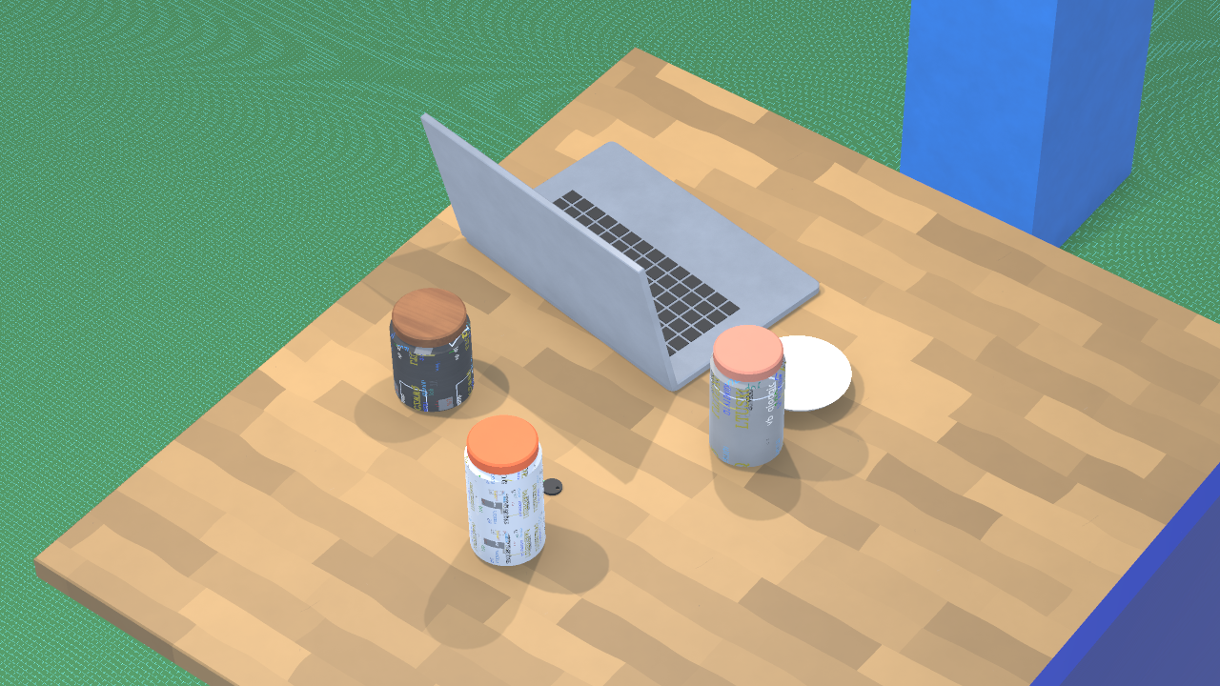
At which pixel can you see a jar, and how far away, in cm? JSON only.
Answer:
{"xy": [505, 491], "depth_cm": 305.4}

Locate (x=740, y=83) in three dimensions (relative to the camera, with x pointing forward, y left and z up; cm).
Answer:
(498.4, -20.5, 40.9)

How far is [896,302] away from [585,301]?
344 mm

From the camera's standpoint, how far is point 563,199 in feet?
11.50

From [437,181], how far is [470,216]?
1.43 meters

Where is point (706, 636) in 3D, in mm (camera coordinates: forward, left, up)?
(3071, -94, -285)

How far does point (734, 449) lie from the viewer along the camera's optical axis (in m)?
3.21

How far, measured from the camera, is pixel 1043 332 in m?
3.36

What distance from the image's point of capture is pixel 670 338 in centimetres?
334.7

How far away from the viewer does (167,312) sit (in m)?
4.63

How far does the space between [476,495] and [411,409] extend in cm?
24.6

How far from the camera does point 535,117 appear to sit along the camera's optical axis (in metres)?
4.93

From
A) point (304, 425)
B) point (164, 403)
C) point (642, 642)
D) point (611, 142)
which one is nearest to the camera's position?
point (642, 642)

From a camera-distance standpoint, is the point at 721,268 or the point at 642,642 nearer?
the point at 642,642

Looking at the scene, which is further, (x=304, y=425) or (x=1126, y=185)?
(x=1126, y=185)

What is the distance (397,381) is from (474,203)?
0.22 metres

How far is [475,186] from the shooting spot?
332.8 cm

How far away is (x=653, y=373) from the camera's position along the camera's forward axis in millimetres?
3307
